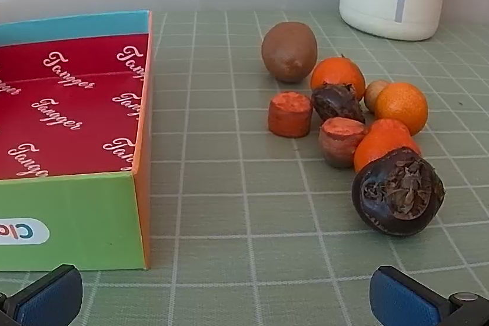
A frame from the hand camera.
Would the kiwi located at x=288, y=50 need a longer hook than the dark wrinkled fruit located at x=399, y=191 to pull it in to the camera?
Yes.
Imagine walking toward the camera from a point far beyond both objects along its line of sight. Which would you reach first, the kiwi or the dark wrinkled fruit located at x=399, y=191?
The kiwi.
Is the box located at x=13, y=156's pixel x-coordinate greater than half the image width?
No.
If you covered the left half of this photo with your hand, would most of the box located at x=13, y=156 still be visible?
No.
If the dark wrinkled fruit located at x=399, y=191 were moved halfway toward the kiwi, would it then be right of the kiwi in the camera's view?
Yes.
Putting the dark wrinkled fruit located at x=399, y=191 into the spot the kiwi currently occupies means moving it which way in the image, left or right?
Left.
